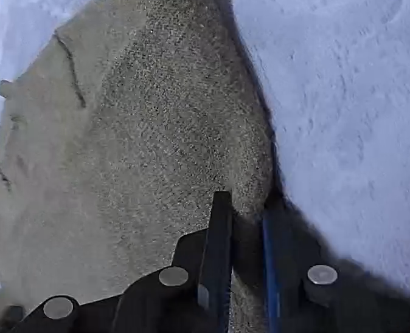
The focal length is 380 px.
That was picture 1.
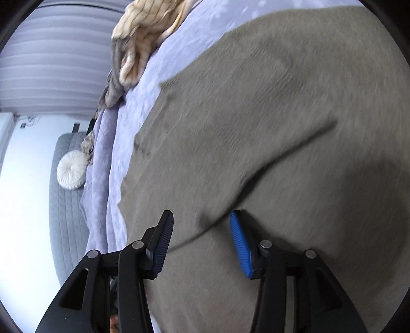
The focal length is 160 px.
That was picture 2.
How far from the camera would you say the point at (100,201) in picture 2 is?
Looks like 54.3cm.
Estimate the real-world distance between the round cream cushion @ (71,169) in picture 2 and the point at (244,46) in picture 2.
The distance is about 149.6cm.
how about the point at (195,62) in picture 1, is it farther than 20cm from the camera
no
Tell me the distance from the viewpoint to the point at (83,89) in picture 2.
I'd estimate 126.5cm.
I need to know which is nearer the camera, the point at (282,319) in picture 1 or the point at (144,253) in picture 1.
The point at (282,319) in picture 1 is in front.
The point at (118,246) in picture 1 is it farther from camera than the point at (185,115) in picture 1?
yes
